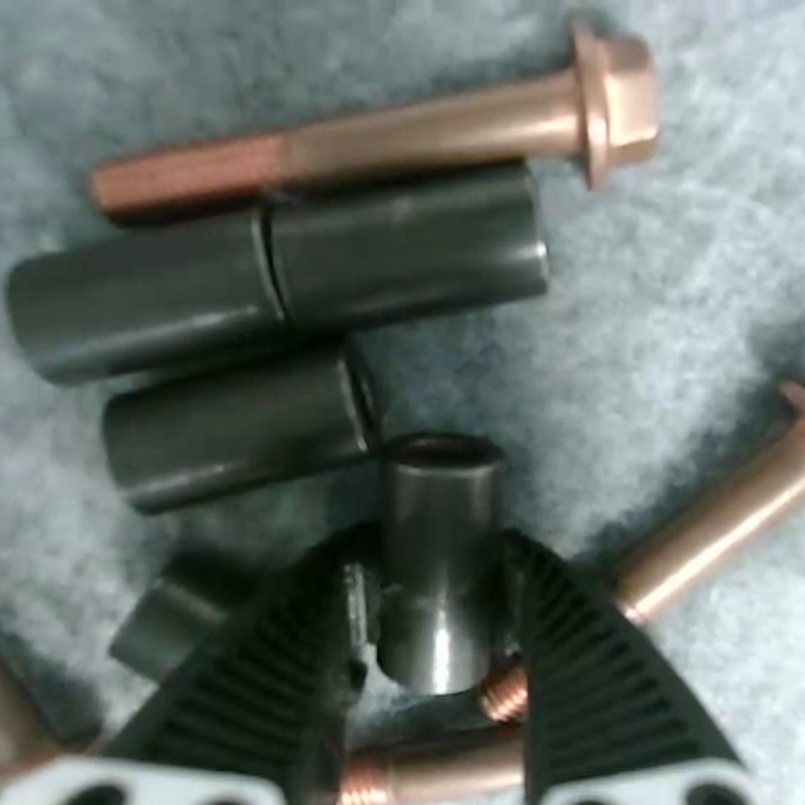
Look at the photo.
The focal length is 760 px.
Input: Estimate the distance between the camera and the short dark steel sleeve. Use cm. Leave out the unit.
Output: 10
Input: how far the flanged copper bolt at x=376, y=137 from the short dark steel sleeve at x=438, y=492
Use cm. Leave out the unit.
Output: 5
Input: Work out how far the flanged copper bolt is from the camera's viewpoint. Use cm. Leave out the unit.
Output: 9
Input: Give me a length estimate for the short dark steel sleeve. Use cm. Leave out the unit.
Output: 4
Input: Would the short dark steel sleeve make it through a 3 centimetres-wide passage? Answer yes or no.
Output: yes
